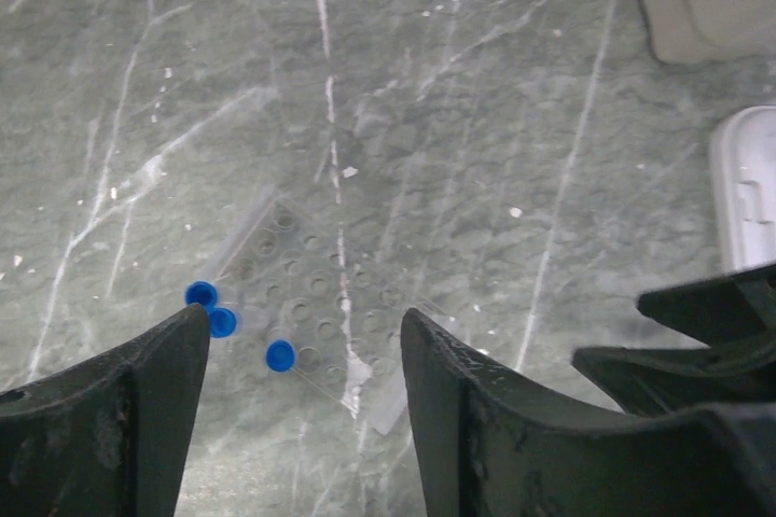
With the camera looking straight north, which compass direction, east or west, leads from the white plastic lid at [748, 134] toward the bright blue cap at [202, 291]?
west
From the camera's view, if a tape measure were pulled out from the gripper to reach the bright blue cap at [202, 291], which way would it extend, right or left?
left
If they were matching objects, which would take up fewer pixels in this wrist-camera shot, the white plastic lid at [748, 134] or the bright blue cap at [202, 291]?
the white plastic lid
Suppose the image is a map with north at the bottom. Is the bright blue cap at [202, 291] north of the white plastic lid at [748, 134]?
yes
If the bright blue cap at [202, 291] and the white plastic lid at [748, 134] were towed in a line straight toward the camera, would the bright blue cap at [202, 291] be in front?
yes
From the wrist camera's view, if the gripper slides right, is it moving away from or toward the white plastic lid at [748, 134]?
toward
